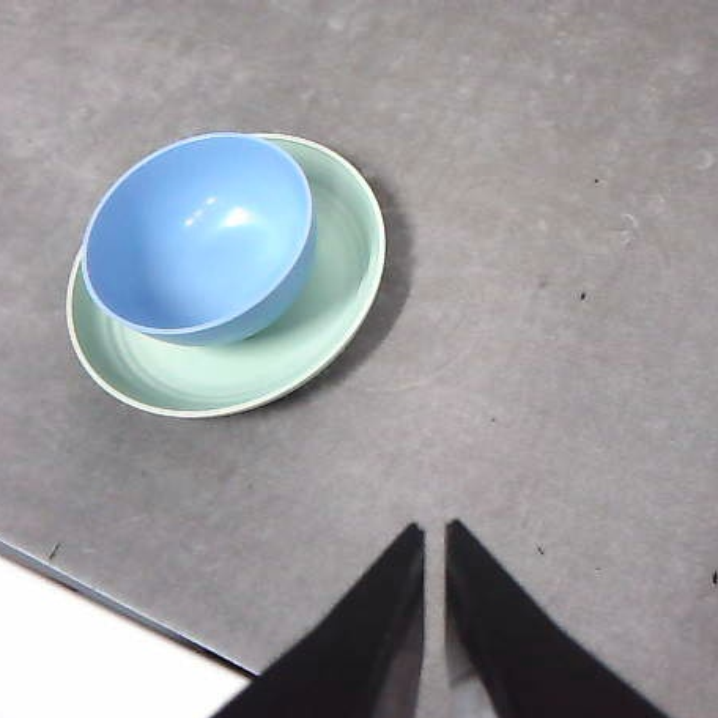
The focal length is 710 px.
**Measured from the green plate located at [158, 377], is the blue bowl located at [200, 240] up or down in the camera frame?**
up

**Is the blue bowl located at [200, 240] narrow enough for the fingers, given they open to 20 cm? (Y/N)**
Y

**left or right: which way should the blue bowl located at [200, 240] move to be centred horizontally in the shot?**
right

